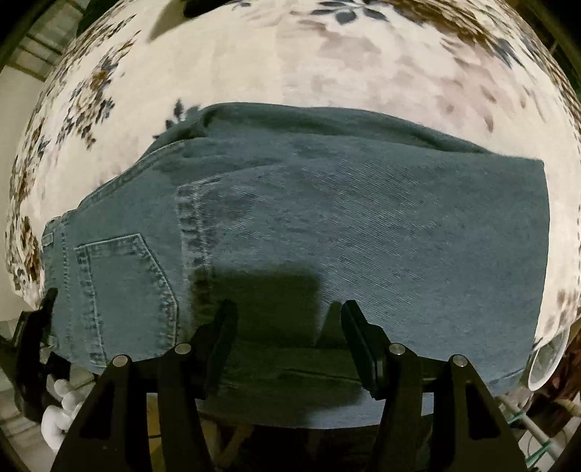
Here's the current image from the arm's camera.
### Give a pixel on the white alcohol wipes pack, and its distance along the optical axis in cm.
I'd need a view that shows the white alcohol wipes pack, and this one doesn't.

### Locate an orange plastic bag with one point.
This photo doesn't show any orange plastic bag.

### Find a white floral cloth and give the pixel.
(254,60)

